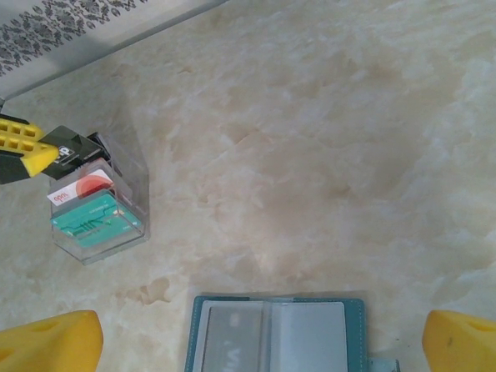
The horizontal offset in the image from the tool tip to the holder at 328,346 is 50 mm right.
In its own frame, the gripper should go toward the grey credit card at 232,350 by 24 mm left and 157 mm down.
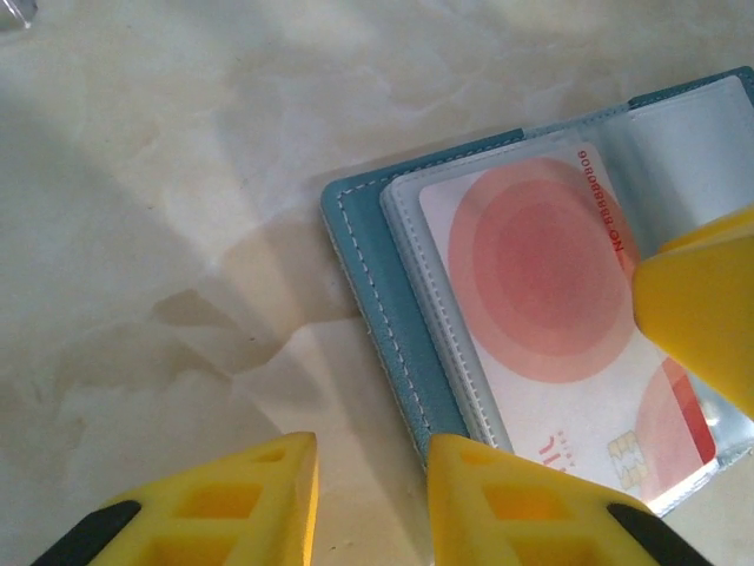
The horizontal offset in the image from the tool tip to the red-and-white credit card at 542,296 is 39 mm right.
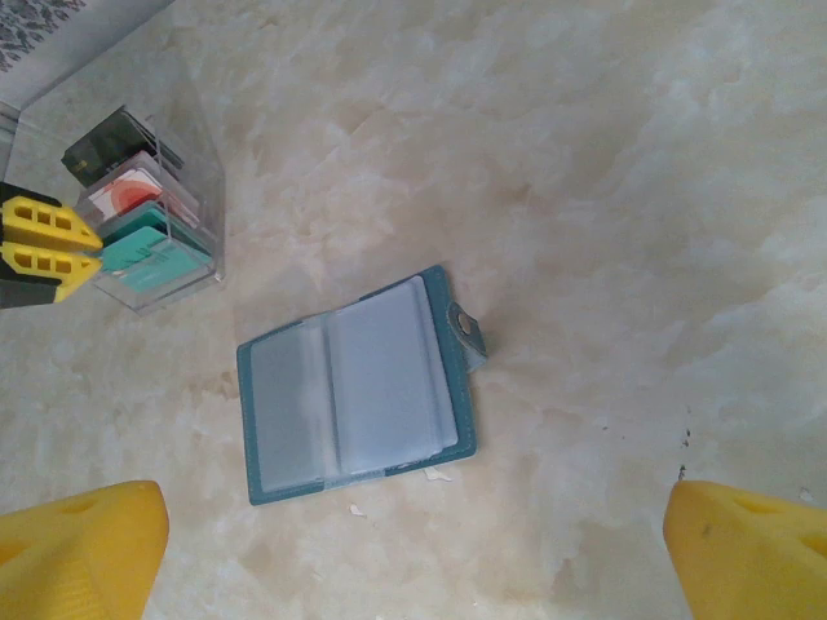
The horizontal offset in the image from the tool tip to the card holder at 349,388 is 36 mm left.
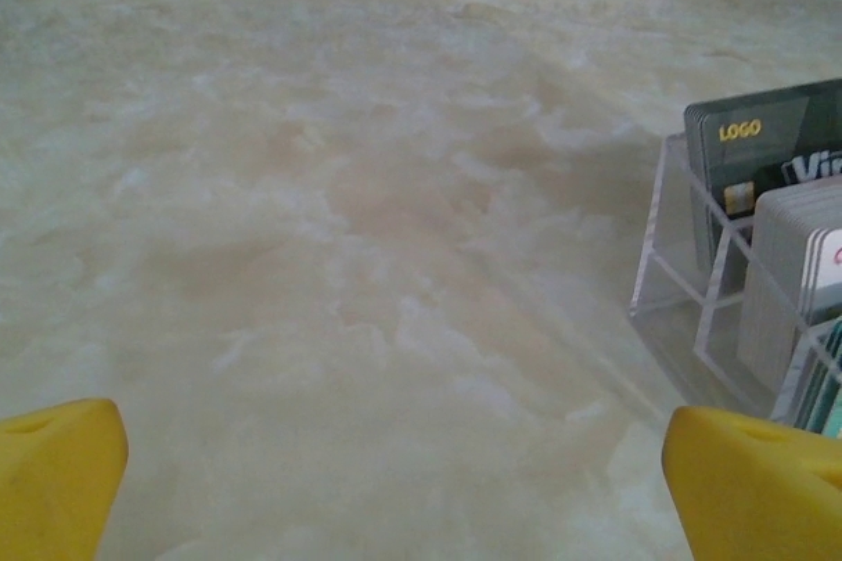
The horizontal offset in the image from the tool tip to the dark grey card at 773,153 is 116 mm right.
